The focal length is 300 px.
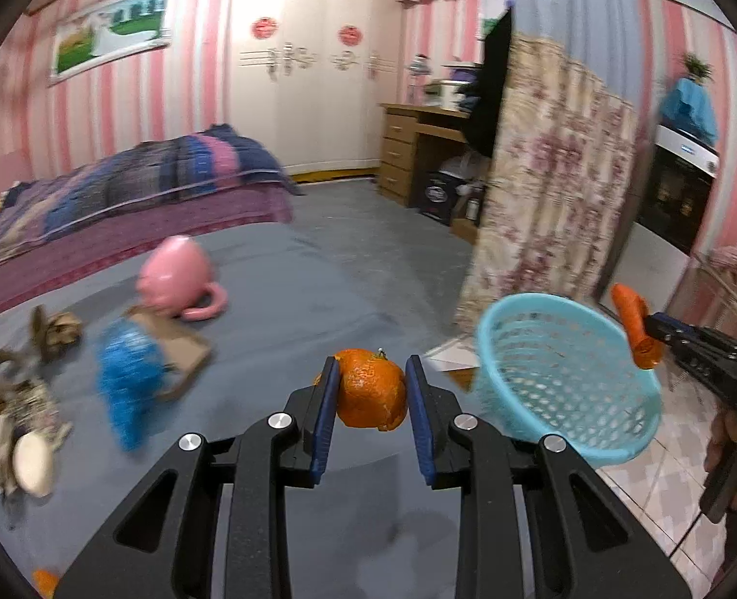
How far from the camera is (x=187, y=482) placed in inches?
1.92

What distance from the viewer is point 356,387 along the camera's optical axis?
11.7cm

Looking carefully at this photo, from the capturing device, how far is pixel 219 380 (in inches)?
8.96

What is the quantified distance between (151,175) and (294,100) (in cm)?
167.3

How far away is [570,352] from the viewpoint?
358mm

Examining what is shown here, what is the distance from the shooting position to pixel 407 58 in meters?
2.115

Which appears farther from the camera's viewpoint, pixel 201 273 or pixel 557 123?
pixel 557 123

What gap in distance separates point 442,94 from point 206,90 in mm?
2092

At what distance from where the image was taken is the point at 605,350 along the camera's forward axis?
0.313 metres

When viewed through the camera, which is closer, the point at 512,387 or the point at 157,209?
the point at 512,387

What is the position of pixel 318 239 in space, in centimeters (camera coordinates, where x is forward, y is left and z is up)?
(155.8, 26.8, 31.7)

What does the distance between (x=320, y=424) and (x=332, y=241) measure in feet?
5.014

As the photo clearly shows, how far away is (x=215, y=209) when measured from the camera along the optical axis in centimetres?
92.4

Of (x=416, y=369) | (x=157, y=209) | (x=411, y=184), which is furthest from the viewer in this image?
(x=411, y=184)

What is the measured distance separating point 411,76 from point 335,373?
271.0 centimetres

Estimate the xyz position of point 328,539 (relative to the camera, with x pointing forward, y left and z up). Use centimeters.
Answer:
(14.0, 2.5, -14.9)

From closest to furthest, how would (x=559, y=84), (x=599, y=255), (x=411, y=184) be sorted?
(x=559, y=84), (x=599, y=255), (x=411, y=184)

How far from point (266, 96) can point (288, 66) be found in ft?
1.017

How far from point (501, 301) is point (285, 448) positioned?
0.317m

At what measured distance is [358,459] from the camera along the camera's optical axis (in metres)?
0.188

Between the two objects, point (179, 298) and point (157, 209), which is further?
point (157, 209)

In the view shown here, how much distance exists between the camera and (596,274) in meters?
1.046

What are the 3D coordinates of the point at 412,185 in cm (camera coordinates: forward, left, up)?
(195.4, -30.5, 78.7)
